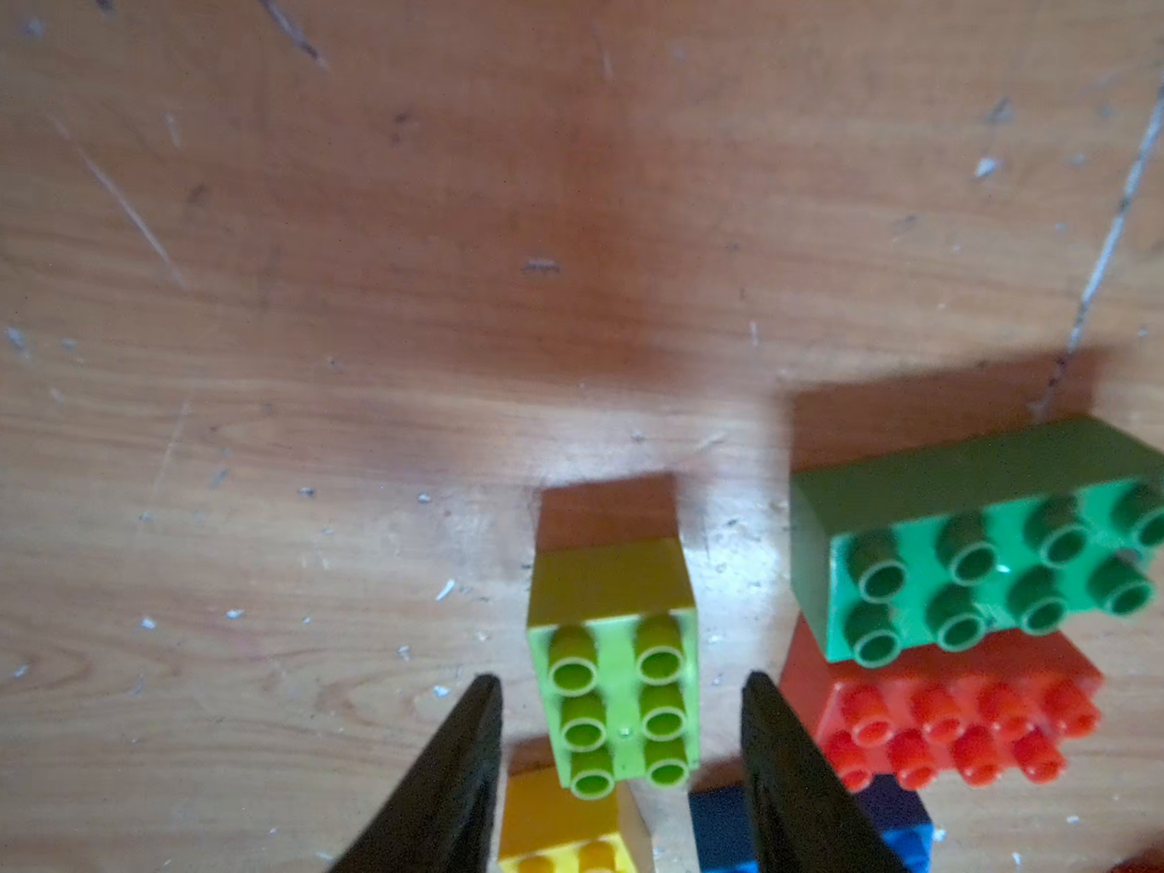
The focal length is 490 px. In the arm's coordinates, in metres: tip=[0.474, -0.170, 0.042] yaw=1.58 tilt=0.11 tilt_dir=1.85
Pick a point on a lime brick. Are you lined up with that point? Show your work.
Lime brick: pixel (614, 664)
Where the gripper would land: (620, 695)
Error right in the picture ≈ -0.001 m
Error up in the picture ≈ 0.008 m
Picture right, in the arm's axes = (cos(yaw), sin(yaw)) = (cos(1.58), sin(1.58)) = (-0.009, 1.000)
Picture up, in the arm's axes = (-sin(yaw), cos(yaw)) = (-1.000, -0.009)
Move = error right * picture right + error up * picture up = -0.001 * (-0.009, 1.000) + 0.008 * (-1.000, -0.009) = (-0.008, -0.001) m
Target = tip + move = (0.474, -0.170) + (-0.008, -0.001) = (0.466, -0.171) m
Distance to move = sqrt((-0.008)^2 + (-0.001)^2) = 0.008 m
Lined up (within 0.02 m)? 0.008 < 0.02, so yes
